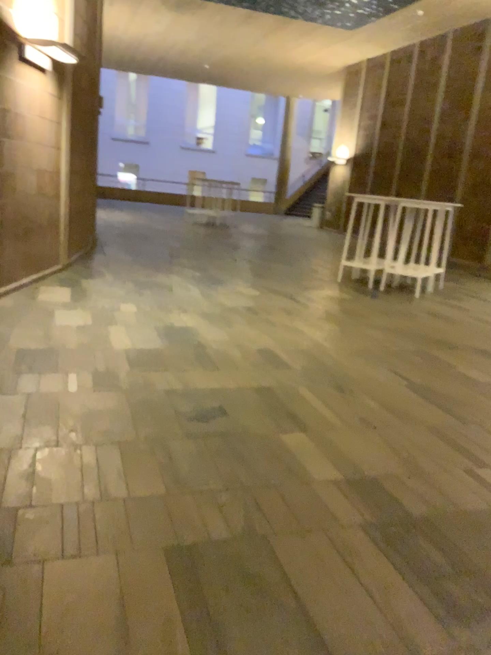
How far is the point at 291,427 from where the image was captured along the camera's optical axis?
284 centimetres

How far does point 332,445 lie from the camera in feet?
8.83

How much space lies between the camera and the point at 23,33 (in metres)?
4.80

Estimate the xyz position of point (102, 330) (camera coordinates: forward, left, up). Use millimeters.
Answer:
(4086, 1058, -73)

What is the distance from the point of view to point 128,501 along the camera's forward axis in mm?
2053

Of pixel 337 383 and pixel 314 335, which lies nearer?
pixel 337 383

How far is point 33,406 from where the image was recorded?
2.76 metres

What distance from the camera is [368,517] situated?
2.12 meters

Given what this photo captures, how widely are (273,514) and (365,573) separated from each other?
0.41 metres

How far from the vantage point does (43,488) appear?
2.08 metres

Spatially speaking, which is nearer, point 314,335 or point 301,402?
point 301,402

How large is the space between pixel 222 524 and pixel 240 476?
1.14ft

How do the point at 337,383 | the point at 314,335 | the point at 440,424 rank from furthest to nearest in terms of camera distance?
the point at 314,335, the point at 337,383, the point at 440,424

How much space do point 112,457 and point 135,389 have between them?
78cm

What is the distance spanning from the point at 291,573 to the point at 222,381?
1692 mm

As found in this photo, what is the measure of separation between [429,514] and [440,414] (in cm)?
114

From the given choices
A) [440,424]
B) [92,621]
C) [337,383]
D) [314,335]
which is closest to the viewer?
[92,621]

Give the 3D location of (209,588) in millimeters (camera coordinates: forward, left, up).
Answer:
(1656, 105, -808)

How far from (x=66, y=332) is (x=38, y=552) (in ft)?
7.85

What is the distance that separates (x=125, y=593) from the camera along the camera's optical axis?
1.60 m

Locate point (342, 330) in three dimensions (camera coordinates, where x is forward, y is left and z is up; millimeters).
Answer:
(4875, -871, -87)

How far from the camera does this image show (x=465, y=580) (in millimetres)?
1811
